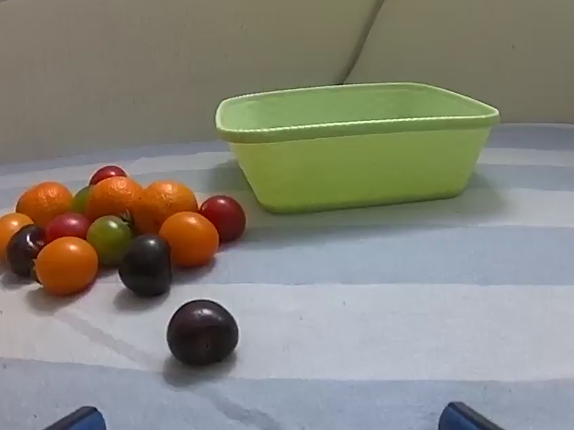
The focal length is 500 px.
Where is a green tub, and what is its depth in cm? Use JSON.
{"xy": [354, 154], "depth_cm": 26.3}
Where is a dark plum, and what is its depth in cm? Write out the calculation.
Position in the image: (203, 332)
Opposite edges: (166, 336), (238, 329)
Span in pixels = sqrt((238 - 166)^2 + (336 - 329)^2) = 72 px
Real span: about 2.7 cm
Depth = focal length * real span / span in pixels = 500 * 2.7 / 72 = 18.8 cm
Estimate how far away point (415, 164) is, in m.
0.271
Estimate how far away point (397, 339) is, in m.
0.184
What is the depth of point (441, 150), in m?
0.265
